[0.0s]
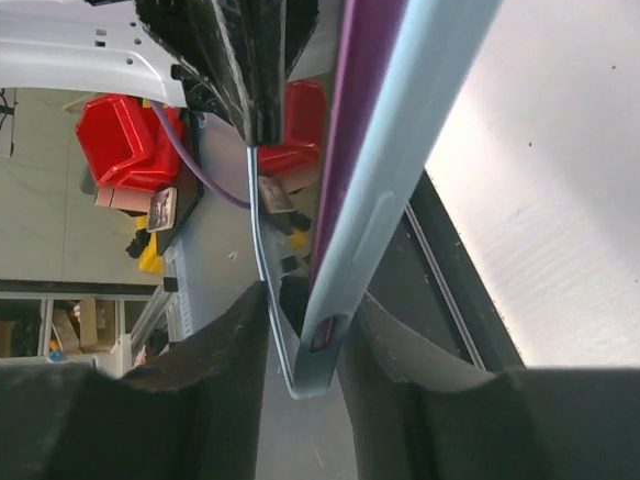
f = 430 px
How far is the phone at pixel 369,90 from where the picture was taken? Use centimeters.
about 6.6 cm
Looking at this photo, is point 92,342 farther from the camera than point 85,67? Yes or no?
yes
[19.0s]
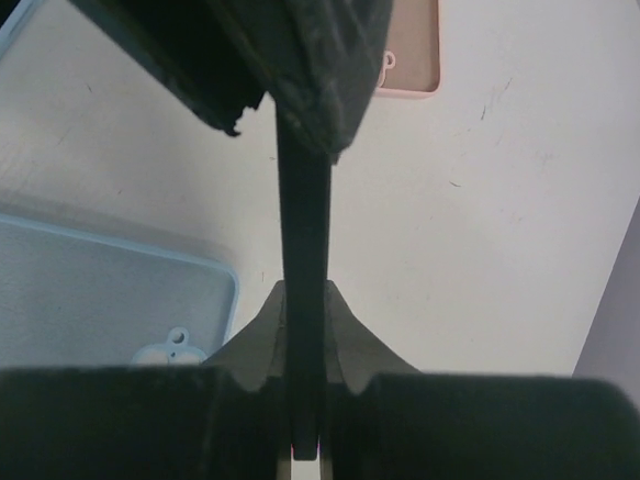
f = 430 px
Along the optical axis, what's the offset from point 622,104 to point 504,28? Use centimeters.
about -13.0 cm
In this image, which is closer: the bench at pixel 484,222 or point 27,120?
point 27,120
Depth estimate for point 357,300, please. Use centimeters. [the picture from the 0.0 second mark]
about 10.2 cm
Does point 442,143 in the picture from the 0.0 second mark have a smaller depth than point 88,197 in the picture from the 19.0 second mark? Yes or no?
no
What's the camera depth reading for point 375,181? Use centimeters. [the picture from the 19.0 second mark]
about 29.4 cm
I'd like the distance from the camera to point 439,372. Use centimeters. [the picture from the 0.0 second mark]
about 7.2 cm
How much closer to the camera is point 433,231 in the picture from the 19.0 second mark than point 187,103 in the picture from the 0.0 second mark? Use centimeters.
5.0 cm
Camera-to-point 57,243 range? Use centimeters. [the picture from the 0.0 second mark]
about 243.6 cm
